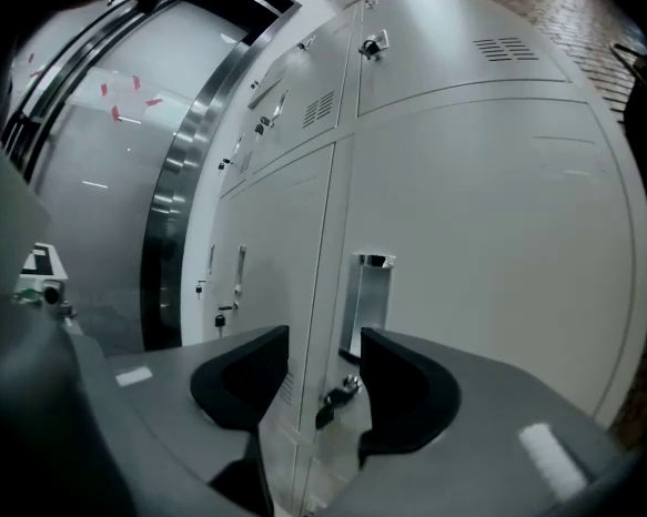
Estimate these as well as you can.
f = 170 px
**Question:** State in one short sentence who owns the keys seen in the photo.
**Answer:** The photo can't tell who owns the keys.

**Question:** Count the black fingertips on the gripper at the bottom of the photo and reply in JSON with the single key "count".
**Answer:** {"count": 2}

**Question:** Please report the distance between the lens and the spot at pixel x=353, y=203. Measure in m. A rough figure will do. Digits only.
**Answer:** 0.18

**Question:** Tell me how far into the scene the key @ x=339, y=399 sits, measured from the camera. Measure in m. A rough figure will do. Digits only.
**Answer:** 0.13

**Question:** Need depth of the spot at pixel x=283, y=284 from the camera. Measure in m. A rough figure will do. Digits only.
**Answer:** 0.24

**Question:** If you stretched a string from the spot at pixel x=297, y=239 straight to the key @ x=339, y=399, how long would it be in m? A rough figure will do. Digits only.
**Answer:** 0.19

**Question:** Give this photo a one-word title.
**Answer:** Lockers

